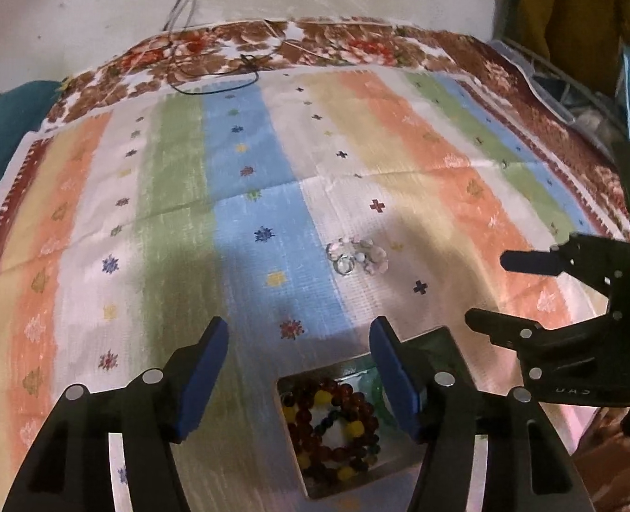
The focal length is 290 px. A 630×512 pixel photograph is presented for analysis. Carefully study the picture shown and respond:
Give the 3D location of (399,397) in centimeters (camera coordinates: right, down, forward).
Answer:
(2.8, 4.6, 8.3)

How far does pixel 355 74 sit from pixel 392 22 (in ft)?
1.581

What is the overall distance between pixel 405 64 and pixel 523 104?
1.541 ft

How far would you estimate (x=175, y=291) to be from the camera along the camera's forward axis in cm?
26.8

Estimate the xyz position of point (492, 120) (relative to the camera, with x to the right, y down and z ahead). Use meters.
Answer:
(0.468, -0.348, 0.577)

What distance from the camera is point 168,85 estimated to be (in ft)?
1.761

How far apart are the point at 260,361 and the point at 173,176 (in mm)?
291

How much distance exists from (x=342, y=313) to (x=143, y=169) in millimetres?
362

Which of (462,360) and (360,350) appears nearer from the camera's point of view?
(462,360)

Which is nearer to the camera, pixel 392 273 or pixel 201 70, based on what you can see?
pixel 392 273

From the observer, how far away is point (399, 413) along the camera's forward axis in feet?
0.265

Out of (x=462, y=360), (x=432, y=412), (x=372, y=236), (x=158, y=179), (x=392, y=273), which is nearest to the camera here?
(x=432, y=412)

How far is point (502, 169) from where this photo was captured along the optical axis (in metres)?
0.446

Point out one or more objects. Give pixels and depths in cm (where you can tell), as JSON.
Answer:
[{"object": "black cable", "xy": [215, 86]}, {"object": "brown floral bedspread", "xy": [339, 38], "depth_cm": 67.8}]

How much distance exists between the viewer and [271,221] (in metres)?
0.331

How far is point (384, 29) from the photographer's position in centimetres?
74.9

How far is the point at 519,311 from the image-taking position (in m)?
0.283

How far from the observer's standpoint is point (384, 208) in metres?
0.350
